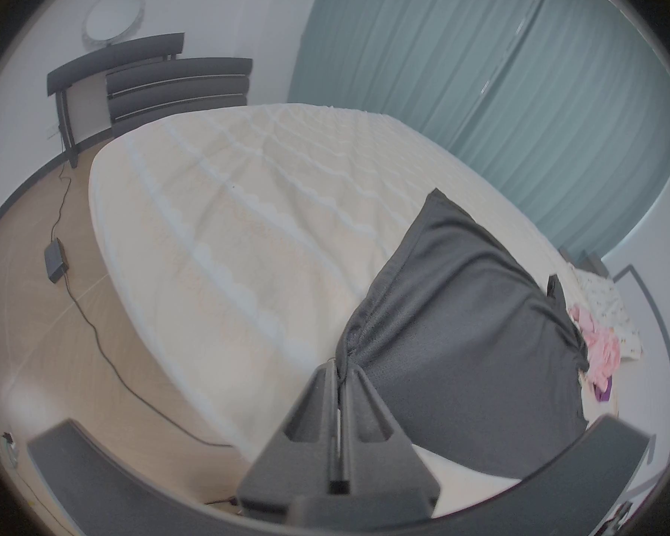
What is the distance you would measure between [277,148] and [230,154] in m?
0.084

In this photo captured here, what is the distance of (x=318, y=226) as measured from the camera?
0.202 metres

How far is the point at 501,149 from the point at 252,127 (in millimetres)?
1598

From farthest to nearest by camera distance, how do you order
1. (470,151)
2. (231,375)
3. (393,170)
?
(470,151) > (393,170) > (231,375)

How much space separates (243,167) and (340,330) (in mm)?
235

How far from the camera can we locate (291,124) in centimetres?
37.7

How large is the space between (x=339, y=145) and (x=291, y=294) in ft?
1.209

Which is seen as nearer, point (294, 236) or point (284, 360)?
point (284, 360)

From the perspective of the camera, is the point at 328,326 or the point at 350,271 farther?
the point at 350,271

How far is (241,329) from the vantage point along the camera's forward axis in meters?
0.123

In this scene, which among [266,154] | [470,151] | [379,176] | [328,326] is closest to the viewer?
[328,326]

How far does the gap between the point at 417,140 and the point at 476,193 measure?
42.0 centimetres

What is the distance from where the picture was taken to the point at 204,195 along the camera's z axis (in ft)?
0.584

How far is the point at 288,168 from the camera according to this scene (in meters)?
0.256

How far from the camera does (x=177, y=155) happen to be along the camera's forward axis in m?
0.200

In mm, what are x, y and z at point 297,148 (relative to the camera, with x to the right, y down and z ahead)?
(-68, -216, 312)

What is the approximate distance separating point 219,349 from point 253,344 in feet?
0.077

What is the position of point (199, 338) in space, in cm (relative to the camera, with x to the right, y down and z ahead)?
(-9.3, 4.8, 11.2)

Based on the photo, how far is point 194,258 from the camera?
5.46 inches

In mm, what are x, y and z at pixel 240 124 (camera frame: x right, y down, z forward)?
(-183, -276, 298)

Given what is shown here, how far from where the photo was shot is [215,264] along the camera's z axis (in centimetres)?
14.2

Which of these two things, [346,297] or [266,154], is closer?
[346,297]

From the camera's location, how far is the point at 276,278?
15.2 cm
